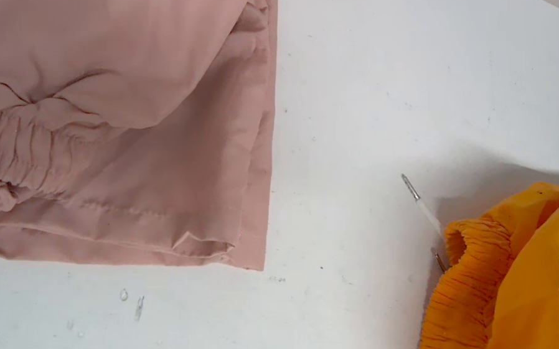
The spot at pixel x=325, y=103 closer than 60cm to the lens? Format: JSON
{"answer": true}

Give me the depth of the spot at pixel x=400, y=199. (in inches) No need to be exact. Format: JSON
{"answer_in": 13}

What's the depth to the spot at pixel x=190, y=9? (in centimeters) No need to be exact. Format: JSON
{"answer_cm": 24}

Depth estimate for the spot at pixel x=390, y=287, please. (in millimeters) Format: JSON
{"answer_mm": 309}

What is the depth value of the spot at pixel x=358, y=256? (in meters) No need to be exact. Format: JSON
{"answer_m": 0.30}

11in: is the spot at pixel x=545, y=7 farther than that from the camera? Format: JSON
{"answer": true}

